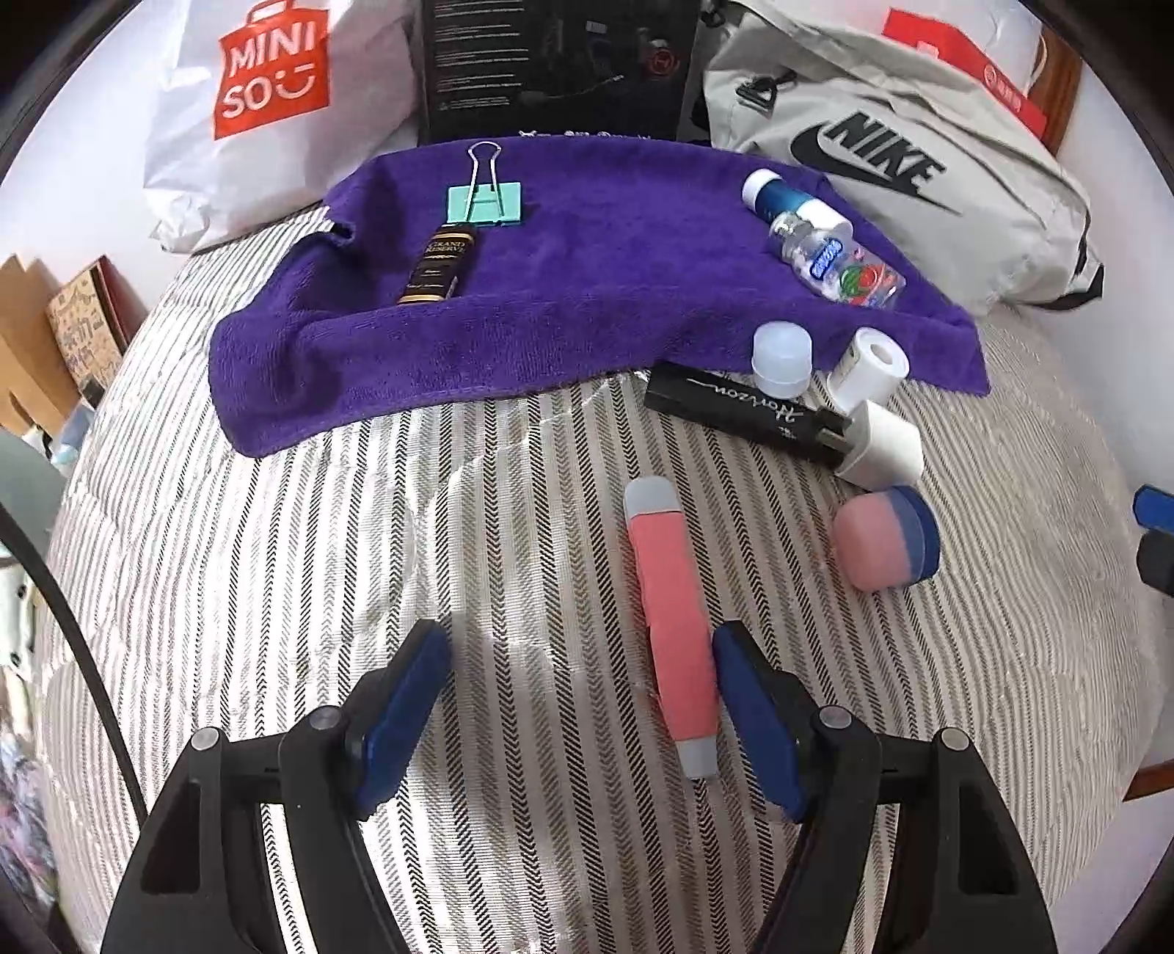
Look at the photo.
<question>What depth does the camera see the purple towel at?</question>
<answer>20.2 cm</answer>
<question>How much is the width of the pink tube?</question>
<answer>1.6 cm</answer>
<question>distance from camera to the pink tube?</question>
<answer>11.6 cm</answer>
